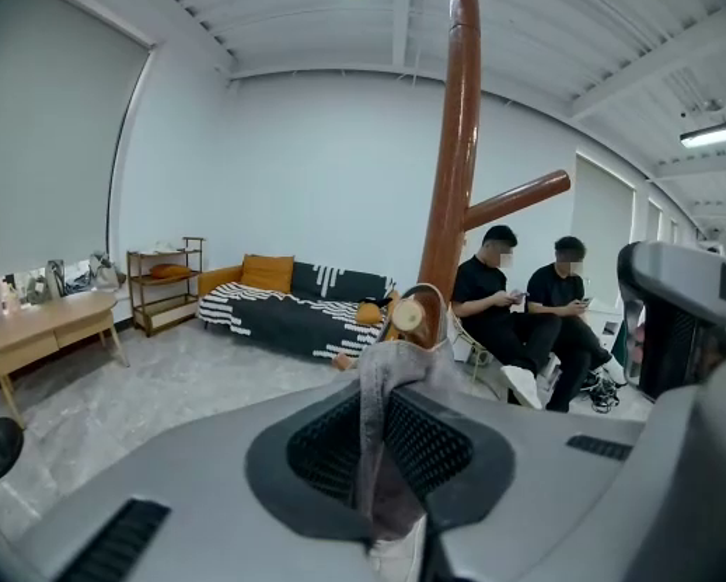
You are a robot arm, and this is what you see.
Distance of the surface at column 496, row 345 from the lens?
The camera is 1135 mm from the surface at column 496, row 345.

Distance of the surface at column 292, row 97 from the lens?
The camera is 1640 mm from the surface at column 292, row 97.

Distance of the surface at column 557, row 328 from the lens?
The camera is 910 mm from the surface at column 557, row 328.

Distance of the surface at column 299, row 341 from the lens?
The camera is 1513 mm from the surface at column 299, row 341.

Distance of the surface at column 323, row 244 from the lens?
The camera is 1974 mm from the surface at column 323, row 244.

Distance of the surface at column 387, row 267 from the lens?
The camera is 1972 mm from the surface at column 387, row 267.

